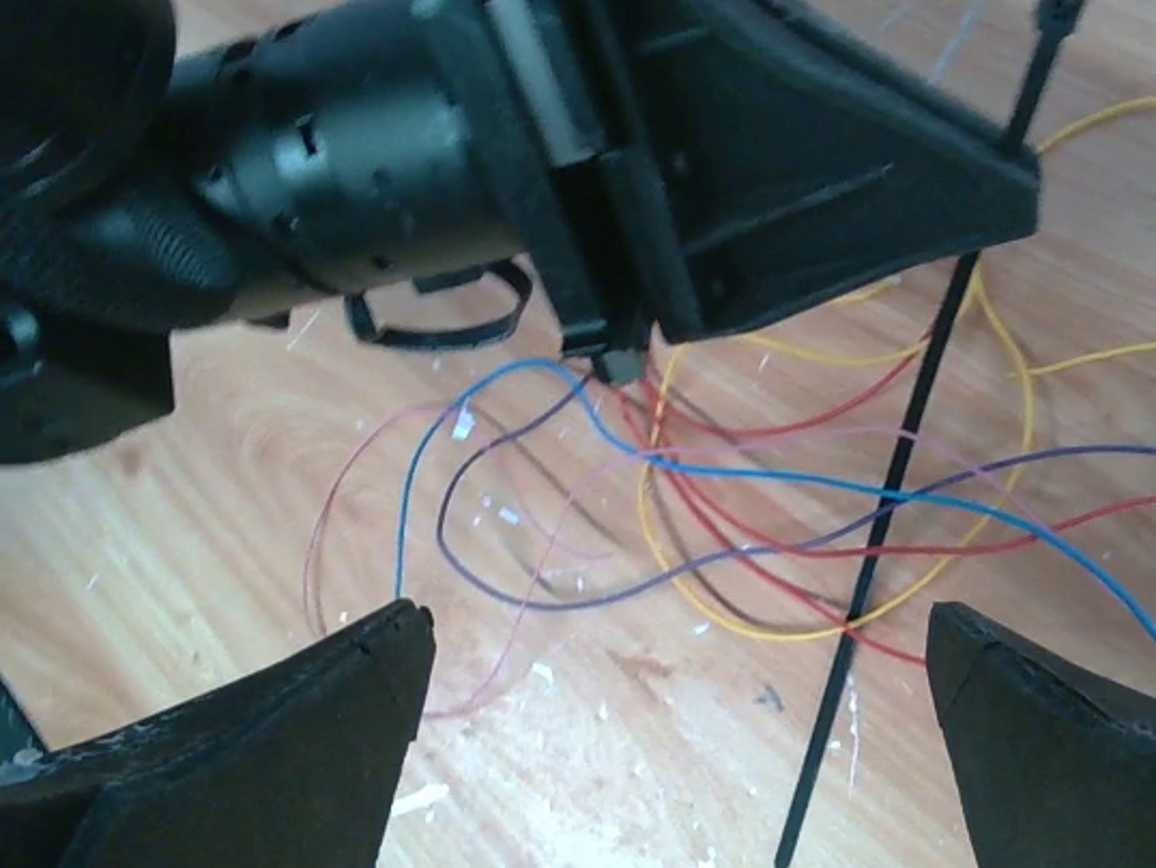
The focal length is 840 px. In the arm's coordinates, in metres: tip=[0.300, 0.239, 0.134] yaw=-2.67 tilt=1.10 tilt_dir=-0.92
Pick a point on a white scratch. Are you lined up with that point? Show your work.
White scratch: pixel (432, 793)
Where the gripper would land if lowered vertically: (787, 645)
Gap right in the image ≈ -0.127 m
Gap up in the image ≈ -0.050 m
Image right, in the arm's axes = (cos(yaw), sin(yaw)) = (cos(-2.67), sin(-2.67)) = (-0.891, -0.454)
Image up, in the arm's axes = (-sin(yaw), cos(yaw)) = (0.454, -0.891)
Move = gap right × image right + gap up × image up = -0.127 × (-0.891, -0.454) + (-0.050) × (0.454, -0.891) = (0.090, 0.102) m
New position = tip + move = (0.300, 0.239) + (0.090, 0.102) = (0.390, 0.341) m
Length of the move = √(0.090² + 0.102²) = 0.136 m
Lined up (within 0.02 m)? 0.136 ≥ 0.02, so no
